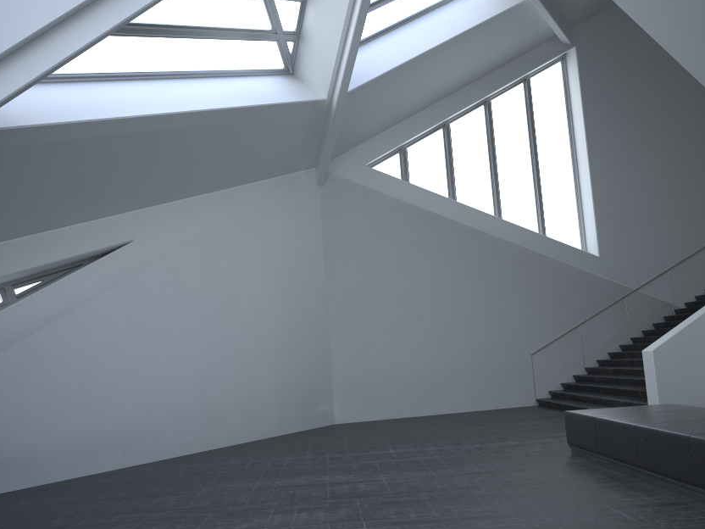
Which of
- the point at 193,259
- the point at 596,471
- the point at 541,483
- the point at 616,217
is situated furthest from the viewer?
the point at 616,217

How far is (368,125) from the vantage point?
1792 centimetres

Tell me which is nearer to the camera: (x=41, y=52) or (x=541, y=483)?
(x=541, y=483)

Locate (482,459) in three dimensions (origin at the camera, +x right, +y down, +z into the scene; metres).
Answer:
(1.73, 2.59, 10.02)

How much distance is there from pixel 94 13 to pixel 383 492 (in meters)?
6.59

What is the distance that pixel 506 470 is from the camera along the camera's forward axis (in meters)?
9.05

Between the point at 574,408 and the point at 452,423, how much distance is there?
8.80ft

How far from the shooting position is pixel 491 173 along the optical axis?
20005 millimetres

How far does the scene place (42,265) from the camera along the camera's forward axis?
11014mm

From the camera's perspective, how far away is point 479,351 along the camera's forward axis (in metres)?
18.5

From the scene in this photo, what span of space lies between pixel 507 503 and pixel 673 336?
6646mm

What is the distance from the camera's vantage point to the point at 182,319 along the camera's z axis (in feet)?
43.3

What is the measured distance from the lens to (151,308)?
12.6 meters

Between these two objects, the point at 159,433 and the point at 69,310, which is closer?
the point at 69,310

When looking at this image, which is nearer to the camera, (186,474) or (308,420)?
(186,474)

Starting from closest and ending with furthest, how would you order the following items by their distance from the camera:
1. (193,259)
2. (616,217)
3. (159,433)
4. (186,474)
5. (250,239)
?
(186,474) < (159,433) < (193,259) < (250,239) < (616,217)

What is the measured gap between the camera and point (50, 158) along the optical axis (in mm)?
10325

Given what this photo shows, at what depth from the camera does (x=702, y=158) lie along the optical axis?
21.6m

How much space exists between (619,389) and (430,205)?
6293mm

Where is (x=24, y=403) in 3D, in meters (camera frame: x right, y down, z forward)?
(-4.49, 1.90, 10.25)

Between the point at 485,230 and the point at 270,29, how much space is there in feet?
25.0

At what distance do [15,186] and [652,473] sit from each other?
8579 mm

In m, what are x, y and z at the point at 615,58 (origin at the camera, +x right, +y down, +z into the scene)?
(7.37, -5.78, 21.13)
